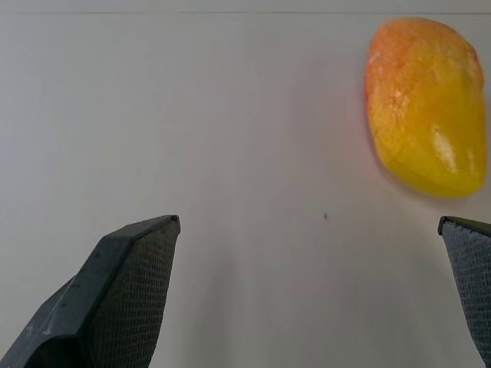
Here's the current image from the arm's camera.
Q1. Width of the mango at pixel (425, 80) please. Give it in mm. No need to be exact. Reply in plain English.
A1. About 48 millimetres.

Q2. Estimate the distance from the camera to the mango at pixel (425, 80). Give it in mm. No need to be exact. Reply in plain English.
A2. Maybe 165 millimetres.

